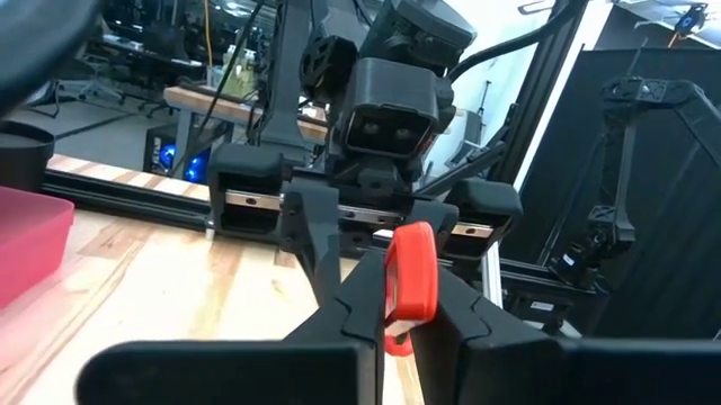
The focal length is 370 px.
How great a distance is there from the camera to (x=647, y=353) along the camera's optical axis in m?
0.035

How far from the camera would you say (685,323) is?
1.694m

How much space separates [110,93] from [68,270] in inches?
165.59

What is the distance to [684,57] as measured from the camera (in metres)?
1.887

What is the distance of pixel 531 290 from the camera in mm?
644

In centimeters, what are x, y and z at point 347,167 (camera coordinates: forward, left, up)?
(21.2, 0.9, 2.3)

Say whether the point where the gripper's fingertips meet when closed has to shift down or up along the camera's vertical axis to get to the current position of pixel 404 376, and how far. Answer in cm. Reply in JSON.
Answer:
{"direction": "down", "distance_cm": 15.5}

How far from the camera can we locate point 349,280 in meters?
0.083

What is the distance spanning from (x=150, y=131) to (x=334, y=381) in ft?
8.388

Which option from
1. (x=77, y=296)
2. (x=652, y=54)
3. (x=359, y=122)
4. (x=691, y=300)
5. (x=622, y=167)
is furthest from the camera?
(x=652, y=54)

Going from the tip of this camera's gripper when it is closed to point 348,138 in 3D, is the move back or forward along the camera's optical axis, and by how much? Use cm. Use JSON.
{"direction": "forward", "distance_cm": 9.5}

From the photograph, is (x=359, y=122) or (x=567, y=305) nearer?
(x=359, y=122)

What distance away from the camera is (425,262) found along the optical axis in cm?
7.8

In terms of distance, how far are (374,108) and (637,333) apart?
2325 mm

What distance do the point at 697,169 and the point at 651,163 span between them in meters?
0.213

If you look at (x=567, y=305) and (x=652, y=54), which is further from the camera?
(x=652, y=54)

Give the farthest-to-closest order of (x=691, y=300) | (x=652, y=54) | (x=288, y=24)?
1. (x=652, y=54)
2. (x=691, y=300)
3. (x=288, y=24)

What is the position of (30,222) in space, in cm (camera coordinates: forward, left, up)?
(34.5, 31.7, -1.5)

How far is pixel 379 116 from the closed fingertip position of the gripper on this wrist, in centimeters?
10.4

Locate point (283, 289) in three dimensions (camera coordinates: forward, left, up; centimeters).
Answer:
(45.2, 9.9, -10.4)

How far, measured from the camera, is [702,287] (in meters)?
1.660

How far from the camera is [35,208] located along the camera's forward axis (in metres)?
0.357

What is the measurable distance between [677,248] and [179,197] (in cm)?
220.5

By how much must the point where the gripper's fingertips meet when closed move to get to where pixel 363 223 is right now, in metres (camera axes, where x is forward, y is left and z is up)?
(0.107, 0.010, 0.009)

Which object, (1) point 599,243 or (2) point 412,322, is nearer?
(2) point 412,322

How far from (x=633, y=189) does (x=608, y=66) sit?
2.753 feet

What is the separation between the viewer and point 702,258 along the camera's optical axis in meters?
1.675
